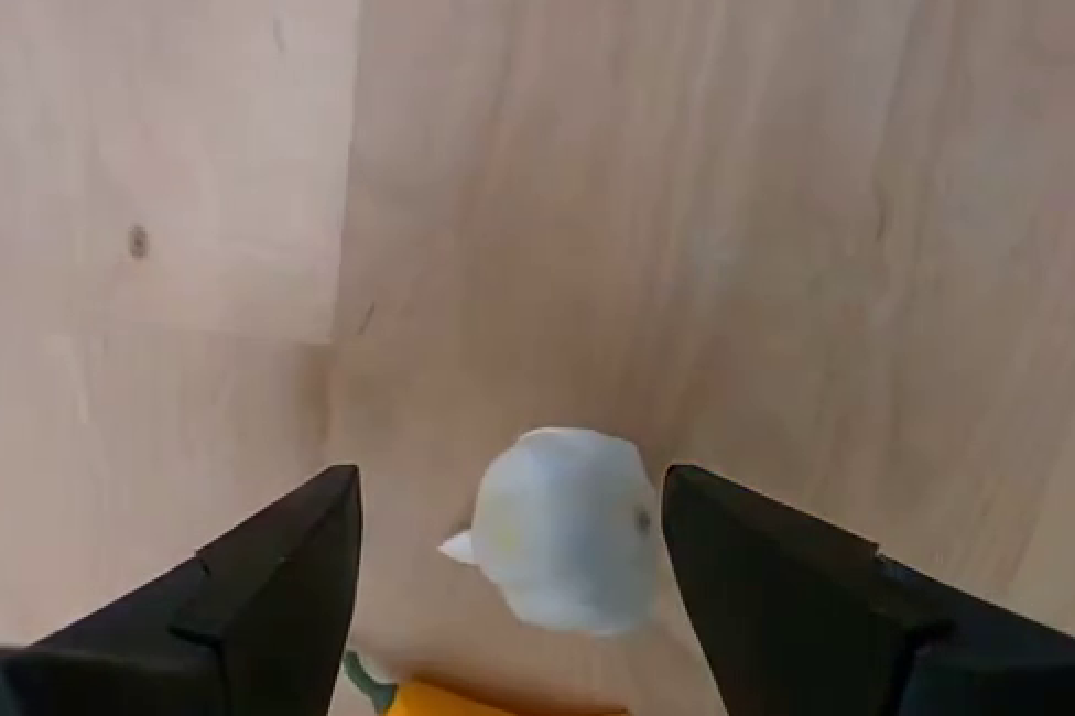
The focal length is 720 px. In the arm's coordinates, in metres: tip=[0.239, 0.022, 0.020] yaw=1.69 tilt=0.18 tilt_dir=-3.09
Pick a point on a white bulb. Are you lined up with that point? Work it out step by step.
White bulb: at (567, 529)
Spot straight below the gripper: (516, 510)
Offset right in the image ≈ 0.007 m
Offset up in the image ≈ -0.002 m
Image right, in the arm's axes = (cos(yaw), sin(yaw)) = (cos(1.69), sin(1.69)) = (-0.119, 0.993)
Image up, in the arm's axes = (-sin(yaw), cos(yaw)) = (-0.993, -0.119)
Move = offset right * image right + offset up * image up = 0.007 * (-0.119, 0.993) + (-0.002) * (-0.993, -0.119) = (0.001, 0.007) m
Target = tip + move = (0.239, 0.022) + (0.001, 0.007) = (0.240, 0.029) m
Distance to move = sqrt(0.001^2 + 0.007^2) = 0.007 m
Lined up (within 0.02 m)? 0.007 < 0.02, so yes
